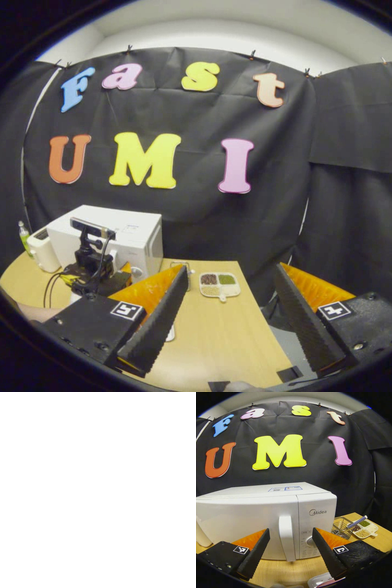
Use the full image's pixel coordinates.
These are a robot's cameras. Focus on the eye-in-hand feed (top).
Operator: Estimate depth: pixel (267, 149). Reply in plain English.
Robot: From the viewpoint of this photo, pixel (267, 149) is 0.833 m away.
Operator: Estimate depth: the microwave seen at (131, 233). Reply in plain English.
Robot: From the viewpoint of this photo, the microwave seen at (131, 233) is 0.572 m away.
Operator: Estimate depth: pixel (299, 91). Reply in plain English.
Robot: From the viewpoint of this photo, pixel (299, 91) is 0.734 m away.
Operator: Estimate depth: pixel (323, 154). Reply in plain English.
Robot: From the viewpoint of this photo, pixel (323, 154) is 0.735 m away.
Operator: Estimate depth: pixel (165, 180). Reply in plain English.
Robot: From the viewpoint of this photo, pixel (165, 180) is 0.883 m away.
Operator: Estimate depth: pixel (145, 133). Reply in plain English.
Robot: From the viewpoint of this photo, pixel (145, 133) is 0.837 m away.
